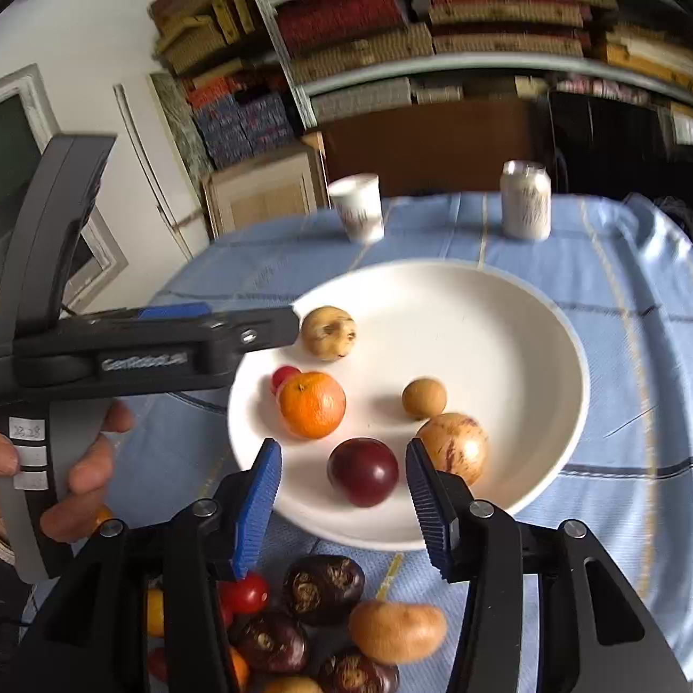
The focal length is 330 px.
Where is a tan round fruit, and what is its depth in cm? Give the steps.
Position in the image: (328, 332)
Endpoints: (324, 361), (332, 306)
Span in pixels = √((332 − 324)² + (361 − 306)²) = 56 px
Real span ≈ 4.3 cm
Distance = focal length × real span / span in pixels = 330 × 4.3 / 56 = 25.3 cm
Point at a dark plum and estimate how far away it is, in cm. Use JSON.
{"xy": [363, 472], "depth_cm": 16.1}
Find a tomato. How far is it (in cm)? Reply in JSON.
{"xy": [250, 592], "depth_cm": 14.6}
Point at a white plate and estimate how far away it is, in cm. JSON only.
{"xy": [519, 320], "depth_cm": 23.7}
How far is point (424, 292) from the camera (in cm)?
29.9
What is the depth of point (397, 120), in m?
0.934
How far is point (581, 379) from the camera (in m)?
0.165
